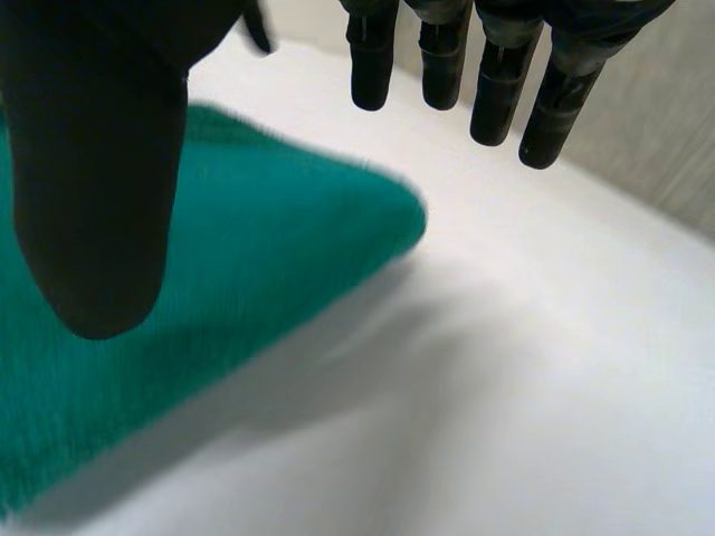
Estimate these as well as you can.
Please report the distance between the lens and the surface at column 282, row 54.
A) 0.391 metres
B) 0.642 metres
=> B
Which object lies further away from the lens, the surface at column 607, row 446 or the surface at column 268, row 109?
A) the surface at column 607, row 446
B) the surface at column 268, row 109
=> B
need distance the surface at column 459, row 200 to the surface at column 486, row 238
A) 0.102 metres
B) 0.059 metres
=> B
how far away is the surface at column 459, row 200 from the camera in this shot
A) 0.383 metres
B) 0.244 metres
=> A
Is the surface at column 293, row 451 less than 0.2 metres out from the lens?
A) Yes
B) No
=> A
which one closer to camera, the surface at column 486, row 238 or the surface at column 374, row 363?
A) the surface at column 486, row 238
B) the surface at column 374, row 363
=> B
